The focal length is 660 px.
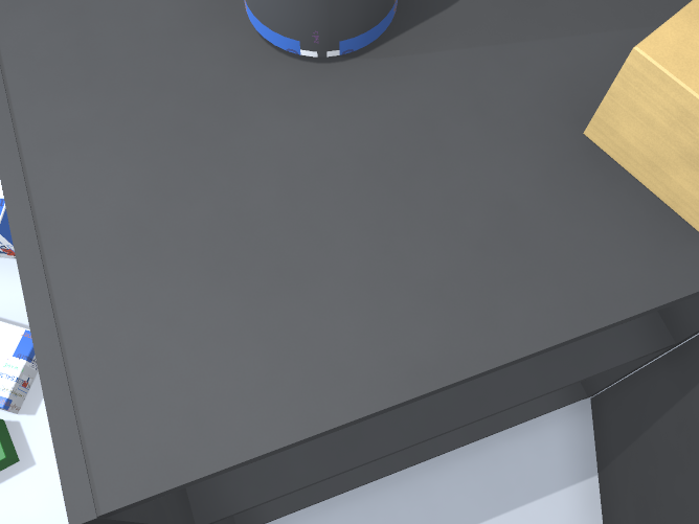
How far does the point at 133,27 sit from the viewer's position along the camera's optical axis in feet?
1.159

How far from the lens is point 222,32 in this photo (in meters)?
0.353

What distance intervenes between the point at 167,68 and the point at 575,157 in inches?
8.26

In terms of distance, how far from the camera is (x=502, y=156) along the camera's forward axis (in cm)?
32.4

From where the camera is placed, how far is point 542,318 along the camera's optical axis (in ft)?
0.956

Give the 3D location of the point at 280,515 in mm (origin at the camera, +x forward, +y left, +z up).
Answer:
(613, 64, -235)

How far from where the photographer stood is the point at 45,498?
24.67 inches

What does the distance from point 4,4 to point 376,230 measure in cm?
23.7

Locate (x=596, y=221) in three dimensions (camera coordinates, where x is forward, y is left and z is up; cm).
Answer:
(31.1, -11.6, 1.9)

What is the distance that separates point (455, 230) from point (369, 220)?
0.040m

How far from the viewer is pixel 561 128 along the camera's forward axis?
33.1 centimetres

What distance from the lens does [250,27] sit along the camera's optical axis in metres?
0.354

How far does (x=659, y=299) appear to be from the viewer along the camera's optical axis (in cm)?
29.5

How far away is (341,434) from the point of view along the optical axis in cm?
45.6

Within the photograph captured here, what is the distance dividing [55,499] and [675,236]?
58.4 cm

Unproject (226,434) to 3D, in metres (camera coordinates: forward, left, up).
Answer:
(0.270, 0.050, -0.071)
